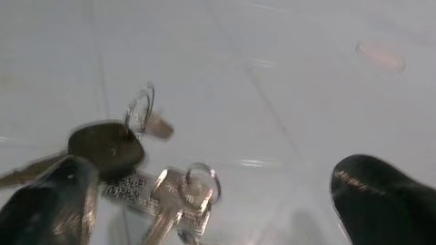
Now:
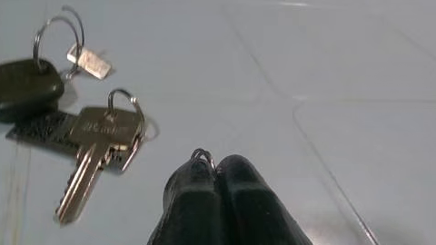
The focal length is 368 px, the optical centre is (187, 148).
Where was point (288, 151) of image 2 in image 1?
[314, 230]
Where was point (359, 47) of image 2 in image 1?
[359, 122]
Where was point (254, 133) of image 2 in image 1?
[287, 211]
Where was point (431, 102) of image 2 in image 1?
hidden
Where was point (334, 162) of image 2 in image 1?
[350, 241]
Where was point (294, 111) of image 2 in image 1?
[315, 189]
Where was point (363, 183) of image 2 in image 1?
out of view
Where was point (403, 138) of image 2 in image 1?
hidden
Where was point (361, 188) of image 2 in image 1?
out of view
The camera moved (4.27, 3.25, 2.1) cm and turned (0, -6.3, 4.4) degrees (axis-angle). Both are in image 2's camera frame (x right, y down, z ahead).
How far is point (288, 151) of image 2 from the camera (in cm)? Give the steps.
Same point in image 1: (314, 230)
Lens distortion: small
Without the rotation = (314, 230) rotated by (0, 6.3, -4.4) degrees = (368, 222)
Shift in x = 368 − 288 = 80 px
Pixels from centre = 368 − 187 = 181 px
Depth = (focal length × move right − pixels from centre × move ahead) / shift = (368 × 4.27 − 181 × 2.1) / 80 = (1571.36 − 380.1) / 80 = 1191.26 / 80 = 14.9 cm
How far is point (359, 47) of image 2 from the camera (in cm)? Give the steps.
Same point in image 1: (359, 122)
Lens distortion: small
Without the rotation = (359, 122) rotated by (0, 6.3, -4.4) degrees = (408, 105)
Shift in y = 105 − 47 = 58 px
Pixels from centre = 105 − 148 = -43 px
Depth = (focal length × move down − pixels from centre × move ahead) / shift = (368 × 3.25 − (-43) × 2.1) / 58 = (1196 − (-90.3)) / 58 = 1286.3 / 58 = 22.2 cm
